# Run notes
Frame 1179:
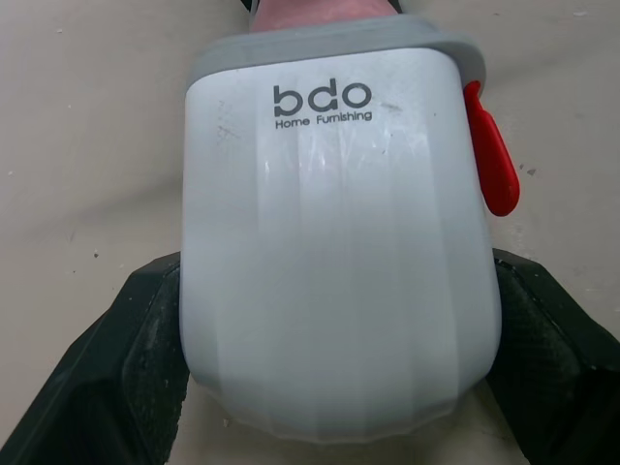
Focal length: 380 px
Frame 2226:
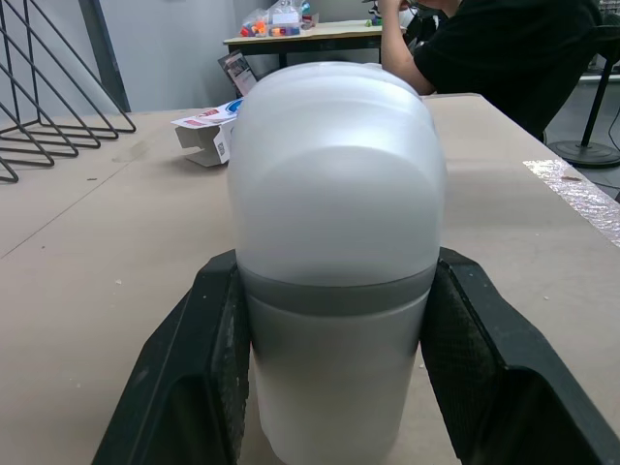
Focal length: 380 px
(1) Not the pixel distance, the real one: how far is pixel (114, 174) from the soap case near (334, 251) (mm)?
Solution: 344 millimeters
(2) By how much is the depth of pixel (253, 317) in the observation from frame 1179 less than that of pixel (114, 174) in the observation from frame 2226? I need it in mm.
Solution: 283 millimeters
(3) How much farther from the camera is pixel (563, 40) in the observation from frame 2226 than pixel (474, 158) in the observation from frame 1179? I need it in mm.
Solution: 715 millimeters
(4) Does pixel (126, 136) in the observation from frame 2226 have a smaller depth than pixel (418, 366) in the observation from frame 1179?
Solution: no
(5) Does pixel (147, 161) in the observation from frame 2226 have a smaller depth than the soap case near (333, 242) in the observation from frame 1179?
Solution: no
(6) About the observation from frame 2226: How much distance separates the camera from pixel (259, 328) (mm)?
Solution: 78 millimeters
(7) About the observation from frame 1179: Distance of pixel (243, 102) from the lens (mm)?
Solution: 77 millimeters
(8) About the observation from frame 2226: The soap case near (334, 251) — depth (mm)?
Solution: 65 millimeters
